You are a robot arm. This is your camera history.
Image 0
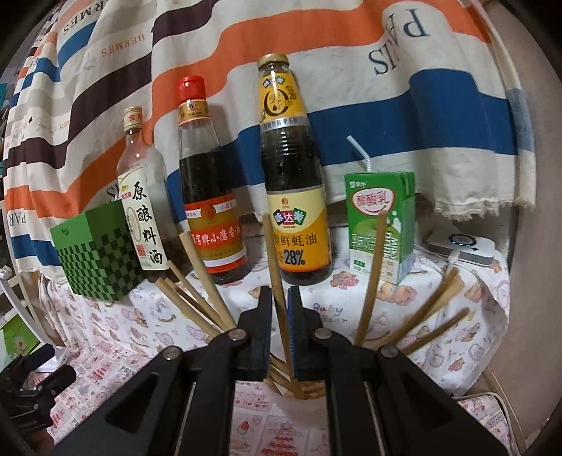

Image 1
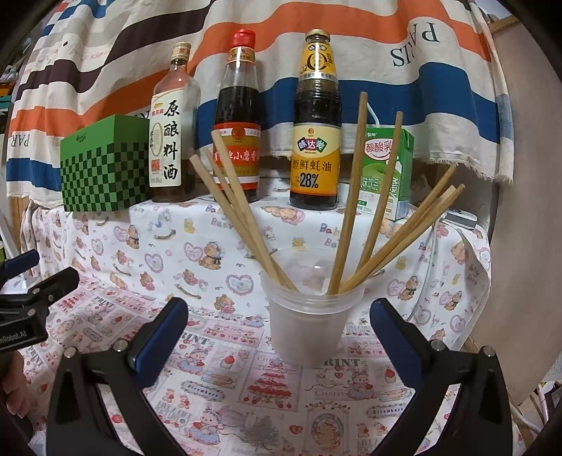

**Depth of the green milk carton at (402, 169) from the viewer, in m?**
0.198 meters

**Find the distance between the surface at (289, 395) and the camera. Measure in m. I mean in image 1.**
0.158 meters

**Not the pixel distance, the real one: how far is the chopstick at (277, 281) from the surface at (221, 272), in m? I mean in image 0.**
0.124 meters

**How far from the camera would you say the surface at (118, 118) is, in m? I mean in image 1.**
0.186 meters

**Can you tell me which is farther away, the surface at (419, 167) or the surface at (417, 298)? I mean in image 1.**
The surface at (419, 167)

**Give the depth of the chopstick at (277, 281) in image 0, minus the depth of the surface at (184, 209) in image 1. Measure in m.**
-0.102 meters

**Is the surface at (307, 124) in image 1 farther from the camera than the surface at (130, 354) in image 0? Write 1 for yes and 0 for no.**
0

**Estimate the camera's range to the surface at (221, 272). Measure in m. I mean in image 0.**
0.241 meters

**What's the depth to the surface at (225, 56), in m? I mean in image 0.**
0.182 meters

